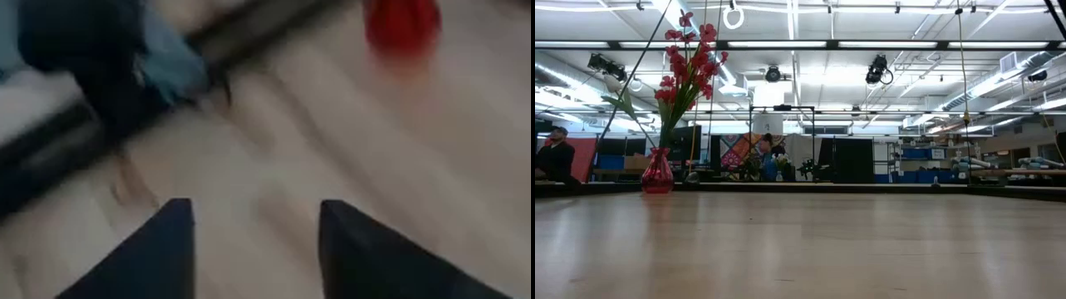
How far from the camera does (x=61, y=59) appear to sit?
1.439ft

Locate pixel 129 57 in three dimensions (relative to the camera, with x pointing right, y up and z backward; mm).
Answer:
(-118, 80, -489)

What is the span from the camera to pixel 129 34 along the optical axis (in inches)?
18.51

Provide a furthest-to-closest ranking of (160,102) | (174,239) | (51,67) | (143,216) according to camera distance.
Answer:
(160,102) → (143,216) → (51,67) → (174,239)

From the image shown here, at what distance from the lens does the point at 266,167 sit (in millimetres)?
499

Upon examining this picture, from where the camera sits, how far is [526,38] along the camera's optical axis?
1.740 feet

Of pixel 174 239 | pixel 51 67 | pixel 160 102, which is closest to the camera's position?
pixel 174 239

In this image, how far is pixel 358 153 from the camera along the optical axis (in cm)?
49.1

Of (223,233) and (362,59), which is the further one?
(362,59)

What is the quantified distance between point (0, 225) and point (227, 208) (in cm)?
21.4

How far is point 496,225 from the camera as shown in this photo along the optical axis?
437mm

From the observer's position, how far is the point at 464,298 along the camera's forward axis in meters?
0.072

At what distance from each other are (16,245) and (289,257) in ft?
0.796

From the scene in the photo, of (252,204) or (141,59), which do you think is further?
(141,59)

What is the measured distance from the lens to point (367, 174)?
0.478 meters

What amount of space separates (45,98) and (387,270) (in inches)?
22.48

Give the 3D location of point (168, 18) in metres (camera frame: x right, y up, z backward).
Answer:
(-0.108, 0.145, -0.627)

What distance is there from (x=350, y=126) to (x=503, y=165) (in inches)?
4.78

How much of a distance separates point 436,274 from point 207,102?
48.4 cm

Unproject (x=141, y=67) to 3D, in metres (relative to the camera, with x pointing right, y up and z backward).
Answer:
(-0.118, 0.076, -0.532)

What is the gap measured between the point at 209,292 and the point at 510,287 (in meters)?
0.210

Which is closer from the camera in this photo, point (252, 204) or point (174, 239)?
point (174, 239)

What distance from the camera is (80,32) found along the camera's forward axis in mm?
428
